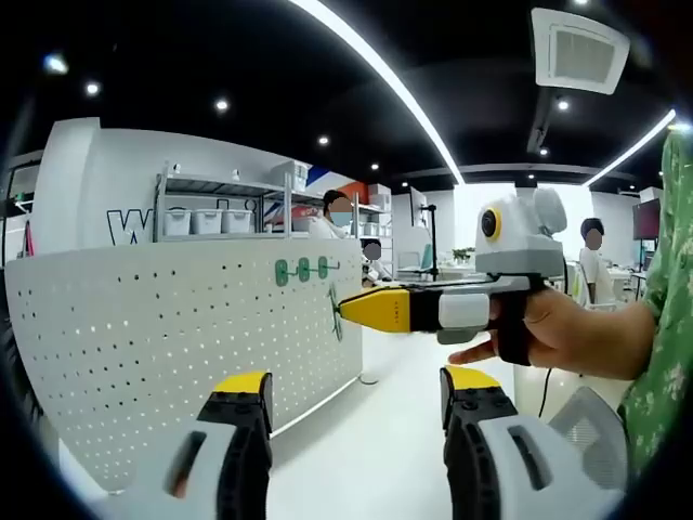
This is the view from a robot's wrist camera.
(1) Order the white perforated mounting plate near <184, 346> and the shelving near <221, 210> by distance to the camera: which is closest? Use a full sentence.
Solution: For the white perforated mounting plate near <184, 346> versus the shelving near <221, 210>, closer to the camera is the white perforated mounting plate.
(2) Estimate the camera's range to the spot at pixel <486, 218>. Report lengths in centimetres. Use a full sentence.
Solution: From where the picture was taken, the spot at pixel <486, 218> is about 15.8 cm away.
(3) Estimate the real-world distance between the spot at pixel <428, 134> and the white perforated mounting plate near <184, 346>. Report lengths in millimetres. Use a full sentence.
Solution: A straight line from the spot at pixel <428, 134> to the white perforated mounting plate near <184, 346> would be 3323 mm long.
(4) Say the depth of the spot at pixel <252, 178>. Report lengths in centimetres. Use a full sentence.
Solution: Measured from the camera, the spot at pixel <252, 178> is 283.8 cm away.
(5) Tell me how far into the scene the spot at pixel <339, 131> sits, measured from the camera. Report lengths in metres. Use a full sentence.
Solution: The estimated depth of the spot at pixel <339, 131> from the camera is 3.182 m.
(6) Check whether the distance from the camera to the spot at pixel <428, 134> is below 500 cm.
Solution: yes
